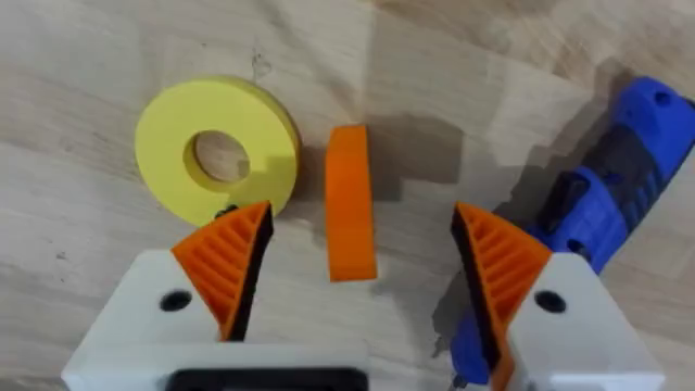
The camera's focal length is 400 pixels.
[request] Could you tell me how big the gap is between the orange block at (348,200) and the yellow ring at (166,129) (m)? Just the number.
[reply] 0.020
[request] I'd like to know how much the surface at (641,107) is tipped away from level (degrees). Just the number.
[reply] 52
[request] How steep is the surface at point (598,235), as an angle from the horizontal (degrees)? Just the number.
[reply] 6
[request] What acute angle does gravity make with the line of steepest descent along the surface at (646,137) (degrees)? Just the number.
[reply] 68
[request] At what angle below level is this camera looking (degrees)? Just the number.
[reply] 63
